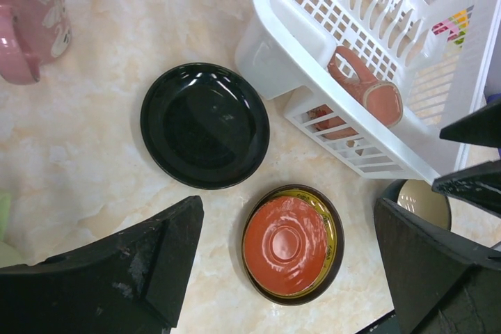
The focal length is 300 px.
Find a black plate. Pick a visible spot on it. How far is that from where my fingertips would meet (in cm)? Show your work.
Where the fingertips would meet: pixel (286, 206), depth ~ 14.9 cm
Black plate: pixel (204, 124), depth ~ 35.5 cm
Ahead = object depth - fingertip depth = 35.5 - 14.9 = 20.6 cm
Right of the fingertips ~ -9.6 cm
Down from the fingertips ~ -6.9 cm
Straight-line distance = sqrt(ahead**2 + right**2 + down**2) = sqrt(20.6**2 + (-9.6)**2 + (-6.9)**2) = 23.8 cm
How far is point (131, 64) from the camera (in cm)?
33.4
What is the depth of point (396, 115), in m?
0.34
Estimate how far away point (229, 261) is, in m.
0.36
